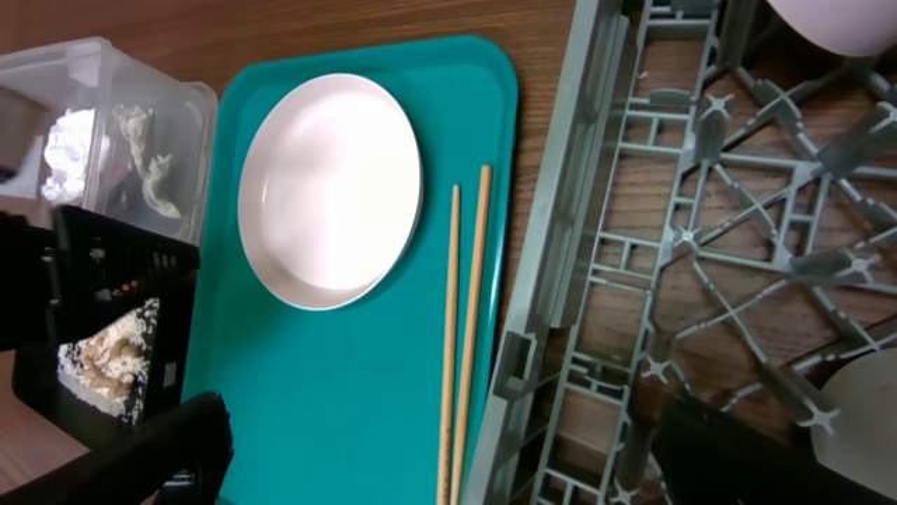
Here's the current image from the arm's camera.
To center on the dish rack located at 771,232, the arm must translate right.
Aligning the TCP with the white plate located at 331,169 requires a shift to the left.
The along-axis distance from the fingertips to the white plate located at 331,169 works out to 29.1 cm.
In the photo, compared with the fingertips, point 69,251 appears higher.
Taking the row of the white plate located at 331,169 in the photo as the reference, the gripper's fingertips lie below it.
